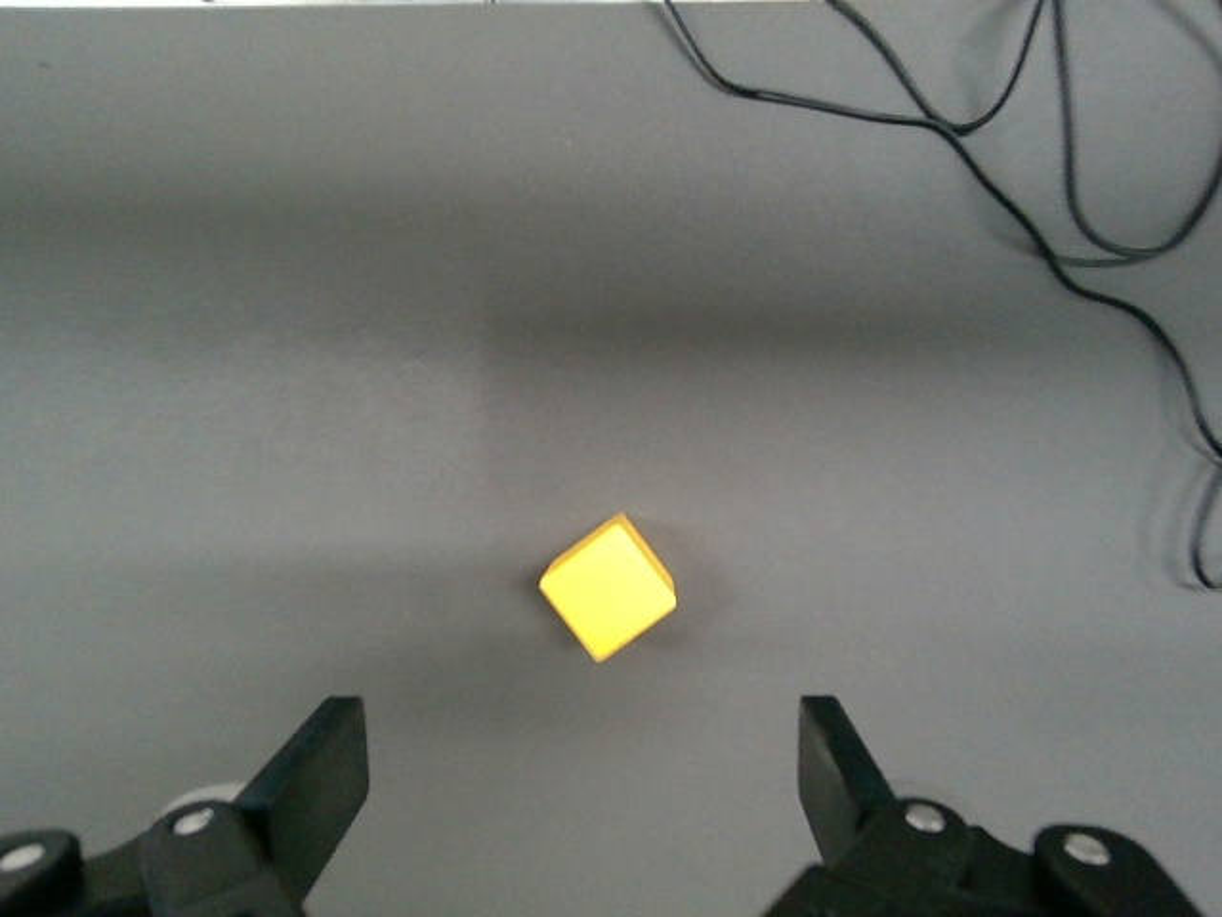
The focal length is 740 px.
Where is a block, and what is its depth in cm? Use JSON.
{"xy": [610, 587], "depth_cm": 36.7}
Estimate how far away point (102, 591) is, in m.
0.425
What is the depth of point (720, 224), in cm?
40.5
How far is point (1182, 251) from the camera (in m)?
0.399
